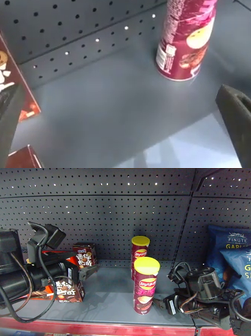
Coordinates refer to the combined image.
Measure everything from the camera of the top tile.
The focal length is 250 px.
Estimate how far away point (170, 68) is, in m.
0.346
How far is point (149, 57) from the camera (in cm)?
39.0
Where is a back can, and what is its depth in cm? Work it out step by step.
Position in the image: (188, 27)
Endpoints: (167, 10), (212, 26)
Size in pixels = sqrt((212 - 167)^2 + (26 - 10)^2) = 48 px
True size: about 5.5 cm
Distance = focal length * true size / size in pixels = 250 * 5.5 / 48 = 28.6 cm
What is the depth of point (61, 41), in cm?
33.8
